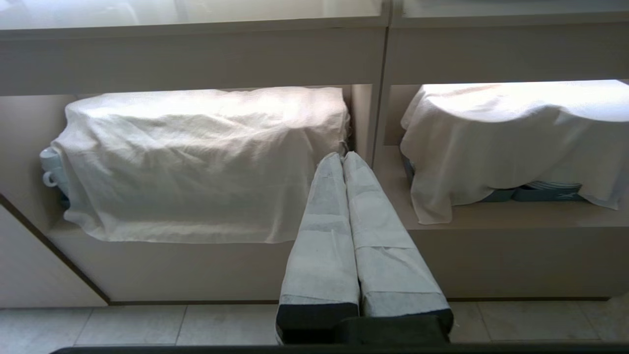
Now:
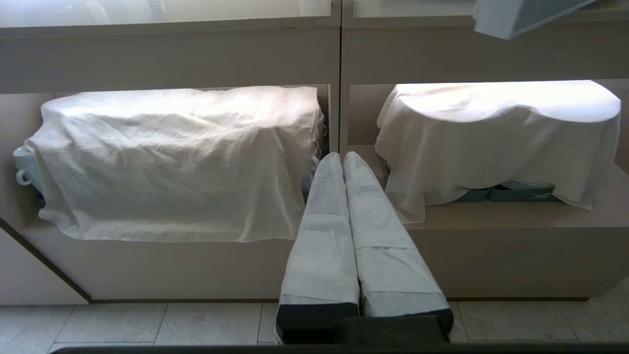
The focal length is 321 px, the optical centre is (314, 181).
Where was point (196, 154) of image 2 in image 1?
[224, 155]
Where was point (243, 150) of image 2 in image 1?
[271, 151]
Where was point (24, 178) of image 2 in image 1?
[51, 179]
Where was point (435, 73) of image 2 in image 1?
[477, 73]
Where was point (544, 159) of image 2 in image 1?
[572, 158]
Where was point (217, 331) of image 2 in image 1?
[238, 333]
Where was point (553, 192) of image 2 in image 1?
[579, 192]
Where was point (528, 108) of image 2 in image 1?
[559, 108]
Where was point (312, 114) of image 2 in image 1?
[340, 114]
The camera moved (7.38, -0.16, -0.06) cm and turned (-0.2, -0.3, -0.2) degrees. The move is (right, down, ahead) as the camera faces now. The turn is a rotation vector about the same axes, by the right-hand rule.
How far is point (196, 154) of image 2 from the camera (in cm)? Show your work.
In image 1: (224, 155)
Lens distortion: small
With the camera's turn undone = (224, 155) rotated by (0.2, 0.3, 0.2) degrees = (226, 154)
Disparity in x = 226 - 196 = 30 px
Pixels from centre = 226 - 314 = -88 px
Depth = (focal length * move right - pixels from centre * move ahead) / disparity = (321 * 7.38 - (-88) * (-0.06)) / 30 = (2368.98 - 5.28) / 30 = 2363.7 / 30 = 78.8 cm
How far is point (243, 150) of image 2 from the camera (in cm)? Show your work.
In image 1: (271, 151)
Lens distortion: small
With the camera's turn undone = (271, 151) rotated by (0.2, 0.3, 0.2) degrees = (273, 150)
Disparity in x = 273 - 243 = 30 px
Pixels from centre = 273 - 314 = -41 px
Depth = (focal length * move right - pixels from centre * move ahead) / disparity = (321 * 7.38 - (-41) * (-0.06)) / 30 = (2368.98 - 2.46) / 30 = 2366.52 / 30 = 78.9 cm
